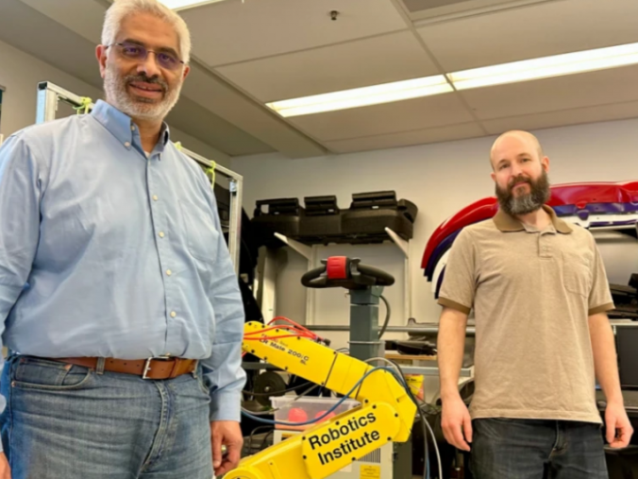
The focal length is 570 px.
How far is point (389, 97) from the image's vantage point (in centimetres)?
391

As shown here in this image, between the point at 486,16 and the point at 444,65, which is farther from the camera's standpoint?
the point at 444,65

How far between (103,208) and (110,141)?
17 centimetres

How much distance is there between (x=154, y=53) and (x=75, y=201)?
362mm

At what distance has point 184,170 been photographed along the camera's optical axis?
1307 millimetres

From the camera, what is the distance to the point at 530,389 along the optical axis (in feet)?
4.96

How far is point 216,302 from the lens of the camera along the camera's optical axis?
134 centimetres

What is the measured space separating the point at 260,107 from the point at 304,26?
47.7 inches

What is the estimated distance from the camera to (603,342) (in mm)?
1669

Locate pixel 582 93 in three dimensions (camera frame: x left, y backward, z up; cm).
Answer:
(-175, -378, 97)

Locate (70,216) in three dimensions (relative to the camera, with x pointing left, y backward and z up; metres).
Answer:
(0.44, -1.02, 0.04)

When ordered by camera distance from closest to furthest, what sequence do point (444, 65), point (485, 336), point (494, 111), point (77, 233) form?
point (77, 233) → point (485, 336) → point (444, 65) → point (494, 111)

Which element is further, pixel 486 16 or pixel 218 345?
pixel 486 16

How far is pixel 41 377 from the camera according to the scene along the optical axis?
0.95 metres

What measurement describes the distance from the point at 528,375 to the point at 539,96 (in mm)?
2815

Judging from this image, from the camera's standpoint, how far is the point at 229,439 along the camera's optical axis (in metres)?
1.29

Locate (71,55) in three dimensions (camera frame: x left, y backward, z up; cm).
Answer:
(159, -369, 118)

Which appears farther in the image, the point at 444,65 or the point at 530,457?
the point at 444,65

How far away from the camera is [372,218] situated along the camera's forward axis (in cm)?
433

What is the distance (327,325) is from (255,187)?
60.3 inches

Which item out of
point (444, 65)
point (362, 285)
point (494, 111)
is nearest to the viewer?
point (362, 285)

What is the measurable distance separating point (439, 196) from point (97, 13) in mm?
2894

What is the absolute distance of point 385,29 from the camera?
3.01 meters
